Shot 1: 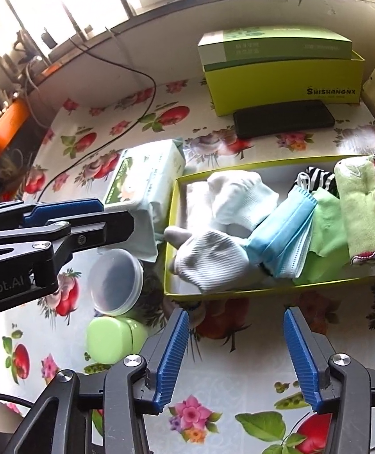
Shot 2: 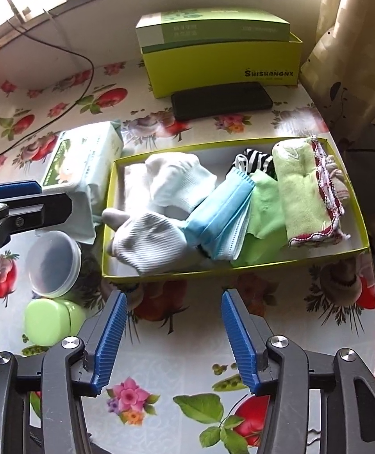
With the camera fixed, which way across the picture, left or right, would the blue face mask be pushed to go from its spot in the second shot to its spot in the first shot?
Right

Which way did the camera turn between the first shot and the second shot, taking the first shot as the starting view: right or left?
Right

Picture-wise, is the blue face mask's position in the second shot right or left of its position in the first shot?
Left

